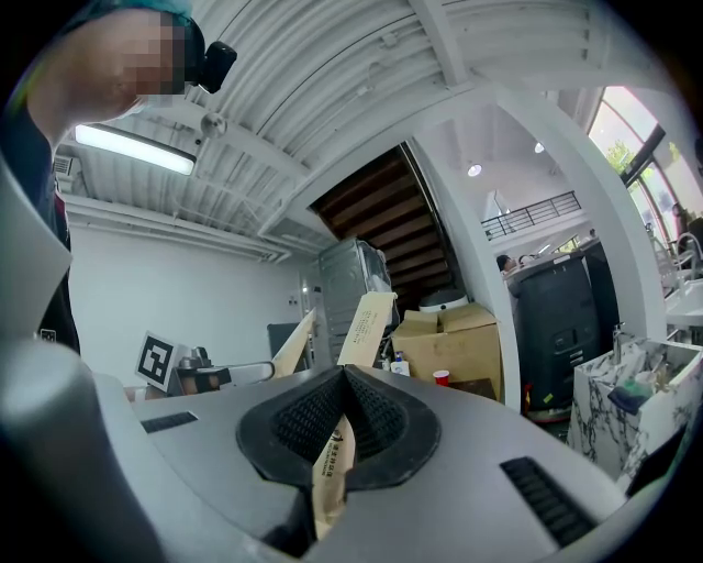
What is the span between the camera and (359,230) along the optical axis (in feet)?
7.166

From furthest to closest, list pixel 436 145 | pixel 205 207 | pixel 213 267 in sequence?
1. pixel 213 267
2. pixel 205 207
3. pixel 436 145

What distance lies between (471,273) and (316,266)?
9.383ft

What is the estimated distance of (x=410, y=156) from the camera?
1.498 meters

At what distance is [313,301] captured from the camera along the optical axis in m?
3.173

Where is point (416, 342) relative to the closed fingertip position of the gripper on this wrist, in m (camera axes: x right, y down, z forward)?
(0.344, 0.254, 0.668)

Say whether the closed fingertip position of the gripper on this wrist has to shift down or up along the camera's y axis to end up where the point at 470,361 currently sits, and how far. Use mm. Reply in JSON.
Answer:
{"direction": "down", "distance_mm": 312}

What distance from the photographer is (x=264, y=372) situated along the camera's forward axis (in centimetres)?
20.6

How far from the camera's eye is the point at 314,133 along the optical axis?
4.024 feet

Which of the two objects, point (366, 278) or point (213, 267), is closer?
point (366, 278)

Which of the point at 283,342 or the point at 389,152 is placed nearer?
the point at 389,152

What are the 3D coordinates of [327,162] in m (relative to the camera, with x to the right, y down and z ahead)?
(-0.202, -1.103, 1.340)

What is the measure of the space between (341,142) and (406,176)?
0.794m

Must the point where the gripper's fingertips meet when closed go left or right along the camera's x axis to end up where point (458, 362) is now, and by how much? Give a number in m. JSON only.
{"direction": "right", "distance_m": 0.514}

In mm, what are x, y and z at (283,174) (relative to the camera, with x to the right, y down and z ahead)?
(-724, -1180, 1578)

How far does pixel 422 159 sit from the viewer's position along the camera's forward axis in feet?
4.721

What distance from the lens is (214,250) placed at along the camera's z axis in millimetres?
2039

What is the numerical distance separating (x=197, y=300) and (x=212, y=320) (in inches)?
12.88

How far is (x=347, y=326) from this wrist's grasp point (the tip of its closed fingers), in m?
1.302

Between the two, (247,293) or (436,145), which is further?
(247,293)

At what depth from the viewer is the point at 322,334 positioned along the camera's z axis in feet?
10.222

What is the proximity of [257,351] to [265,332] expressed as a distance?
30.3 cm

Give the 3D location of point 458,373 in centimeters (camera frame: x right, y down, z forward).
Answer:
(51.4, 43.4, 64.4)

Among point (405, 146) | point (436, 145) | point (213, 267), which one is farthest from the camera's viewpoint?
point (213, 267)

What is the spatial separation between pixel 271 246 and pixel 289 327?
127.8 centimetres

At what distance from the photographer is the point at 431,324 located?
1.143 meters

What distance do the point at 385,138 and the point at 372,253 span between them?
1.062 meters
